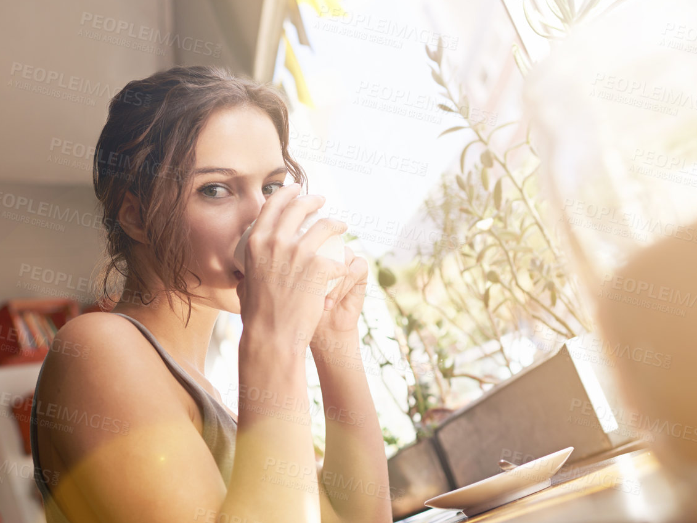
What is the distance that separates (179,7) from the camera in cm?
147

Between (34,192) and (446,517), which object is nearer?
(446,517)

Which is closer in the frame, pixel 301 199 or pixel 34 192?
pixel 301 199

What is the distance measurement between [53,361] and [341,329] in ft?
1.12

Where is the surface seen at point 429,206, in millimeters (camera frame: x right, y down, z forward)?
(145, -96, 990)

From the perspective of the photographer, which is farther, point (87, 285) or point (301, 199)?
point (87, 285)

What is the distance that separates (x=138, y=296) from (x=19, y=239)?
7.11 feet

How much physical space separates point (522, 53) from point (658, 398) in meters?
0.64

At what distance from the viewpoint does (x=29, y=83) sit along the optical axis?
1700 millimetres

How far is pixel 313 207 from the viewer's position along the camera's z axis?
20.6 inches

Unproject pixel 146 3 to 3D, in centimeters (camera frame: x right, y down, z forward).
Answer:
(-55, -70, 149)

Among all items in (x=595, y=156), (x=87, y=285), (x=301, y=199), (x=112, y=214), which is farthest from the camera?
(x=87, y=285)

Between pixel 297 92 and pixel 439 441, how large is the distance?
932mm

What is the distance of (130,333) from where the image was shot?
51 cm

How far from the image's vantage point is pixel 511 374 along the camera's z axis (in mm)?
813

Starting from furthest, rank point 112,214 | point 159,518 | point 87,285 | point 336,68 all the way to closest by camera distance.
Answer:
1. point 87,285
2. point 336,68
3. point 112,214
4. point 159,518

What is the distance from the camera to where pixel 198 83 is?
2.44ft

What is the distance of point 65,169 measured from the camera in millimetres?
2033

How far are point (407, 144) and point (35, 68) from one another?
4.33 feet

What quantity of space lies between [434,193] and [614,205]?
0.76 m

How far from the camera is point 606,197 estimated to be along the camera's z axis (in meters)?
0.26

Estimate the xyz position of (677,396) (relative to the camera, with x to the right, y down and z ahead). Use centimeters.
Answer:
(14, 6, 23)

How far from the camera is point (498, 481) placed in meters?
0.45
